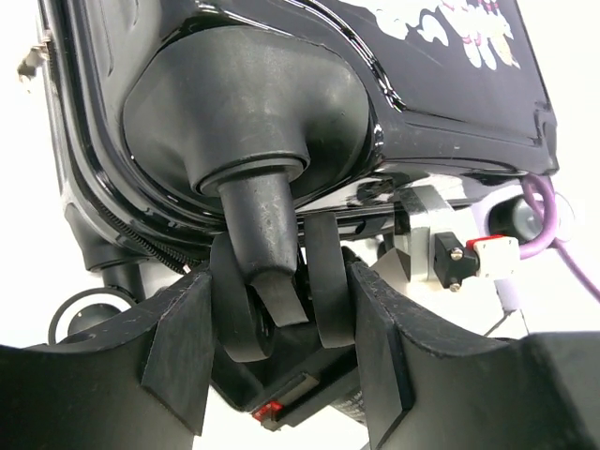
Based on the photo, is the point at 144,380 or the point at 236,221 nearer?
the point at 144,380

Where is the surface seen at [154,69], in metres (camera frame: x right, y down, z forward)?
(-0.044, -0.047, 0.107)

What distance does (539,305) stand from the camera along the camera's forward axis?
69.5 cm

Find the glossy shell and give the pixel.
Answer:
(450, 103)

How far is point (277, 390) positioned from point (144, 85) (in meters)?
0.160

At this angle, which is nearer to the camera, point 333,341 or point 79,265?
point 333,341

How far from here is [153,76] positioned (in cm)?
10.8

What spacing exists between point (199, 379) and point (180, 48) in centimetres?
9.7

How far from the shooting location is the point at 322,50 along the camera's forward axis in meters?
0.120

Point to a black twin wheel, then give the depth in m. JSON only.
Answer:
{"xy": [323, 291], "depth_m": 0.127}

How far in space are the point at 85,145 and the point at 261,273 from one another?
9.1 cm

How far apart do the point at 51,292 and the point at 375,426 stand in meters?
0.254

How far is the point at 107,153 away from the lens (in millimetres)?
134

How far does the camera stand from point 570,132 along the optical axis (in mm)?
613

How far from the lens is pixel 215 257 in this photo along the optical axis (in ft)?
0.419

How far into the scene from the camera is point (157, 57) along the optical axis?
10.5cm

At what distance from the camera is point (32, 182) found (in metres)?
0.270

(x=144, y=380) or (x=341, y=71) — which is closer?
(x=144, y=380)

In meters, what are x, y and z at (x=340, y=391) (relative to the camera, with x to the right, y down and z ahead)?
(0.020, 0.085, 0.193)
